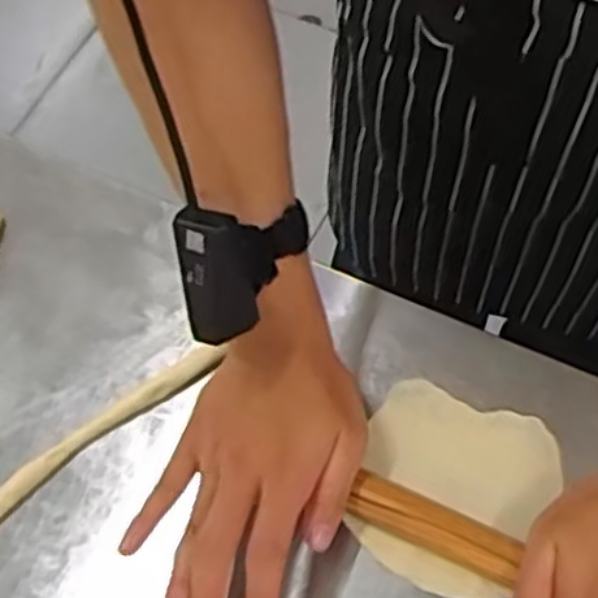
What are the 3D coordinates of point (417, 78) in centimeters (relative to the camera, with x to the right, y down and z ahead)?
(8.4, -15.6, 61.1)

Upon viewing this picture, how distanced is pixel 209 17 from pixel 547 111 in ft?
0.800

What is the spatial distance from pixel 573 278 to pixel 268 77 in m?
0.415

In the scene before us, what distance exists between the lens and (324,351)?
1.741ft

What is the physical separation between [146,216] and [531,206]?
29.2cm

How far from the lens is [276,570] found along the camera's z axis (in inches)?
19.45

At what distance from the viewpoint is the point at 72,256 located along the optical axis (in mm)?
671

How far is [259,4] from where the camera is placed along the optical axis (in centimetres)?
46.4

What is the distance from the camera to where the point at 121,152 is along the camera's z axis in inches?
58.68

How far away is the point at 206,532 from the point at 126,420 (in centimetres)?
13.1

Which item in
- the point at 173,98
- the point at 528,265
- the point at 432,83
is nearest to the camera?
the point at 173,98

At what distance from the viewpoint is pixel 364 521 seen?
540 mm

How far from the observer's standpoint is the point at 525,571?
0.484 metres

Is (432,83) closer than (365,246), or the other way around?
(432,83)

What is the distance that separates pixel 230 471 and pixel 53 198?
281 millimetres

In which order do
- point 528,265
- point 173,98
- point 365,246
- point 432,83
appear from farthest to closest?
point 365,246, point 528,265, point 432,83, point 173,98

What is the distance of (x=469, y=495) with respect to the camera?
54.5 cm

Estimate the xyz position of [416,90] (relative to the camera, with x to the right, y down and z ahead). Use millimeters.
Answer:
(85, -150, 622)

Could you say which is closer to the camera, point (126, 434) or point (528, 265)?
point (126, 434)

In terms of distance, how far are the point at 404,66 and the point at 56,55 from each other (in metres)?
1.268

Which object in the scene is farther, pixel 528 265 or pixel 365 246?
pixel 365 246

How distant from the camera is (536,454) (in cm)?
54.5

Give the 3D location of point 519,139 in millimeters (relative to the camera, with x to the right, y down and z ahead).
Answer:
(157, -114, 609)
